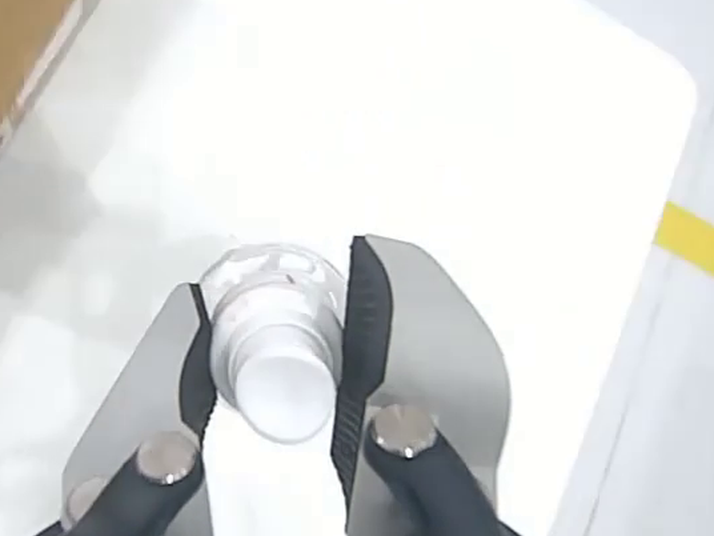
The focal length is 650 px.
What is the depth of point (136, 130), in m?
0.403
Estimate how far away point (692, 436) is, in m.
1.226
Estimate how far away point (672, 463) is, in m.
1.209
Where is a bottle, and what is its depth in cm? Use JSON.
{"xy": [277, 302], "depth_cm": 11.5}
